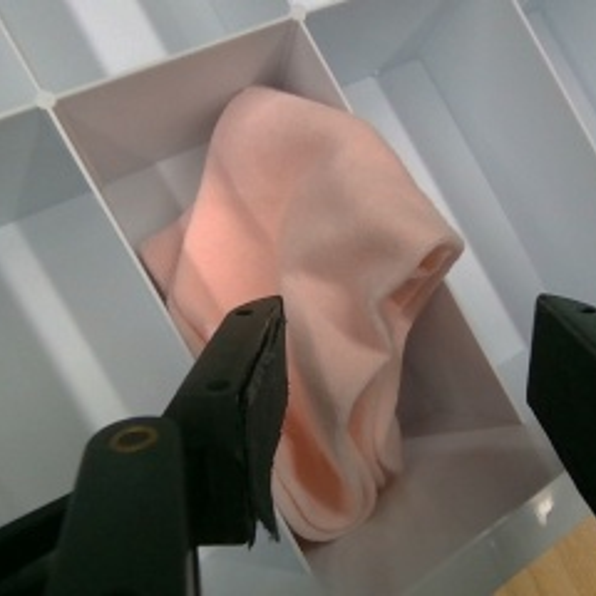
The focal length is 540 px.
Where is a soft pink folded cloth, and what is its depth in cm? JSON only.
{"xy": [319, 261], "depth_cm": 11.7}
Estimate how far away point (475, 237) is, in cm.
19.1
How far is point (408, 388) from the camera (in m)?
0.165
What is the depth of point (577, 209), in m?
0.165
